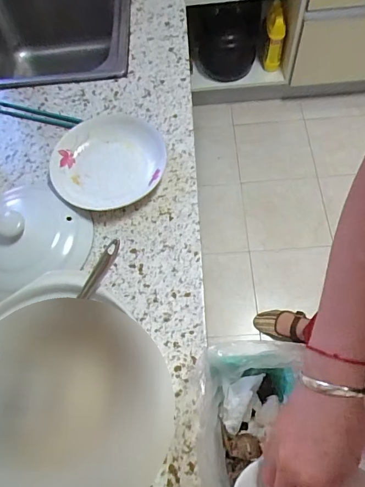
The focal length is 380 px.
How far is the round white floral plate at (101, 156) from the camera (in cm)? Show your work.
Edges: (49, 162), (166, 162)
Physical size: about 17.6 cm
Size in pixels = 166 - 49 = 117 px
Distance = focal length * physical size / size in pixels = 380 * 17.6 / 117 = 57.2 cm
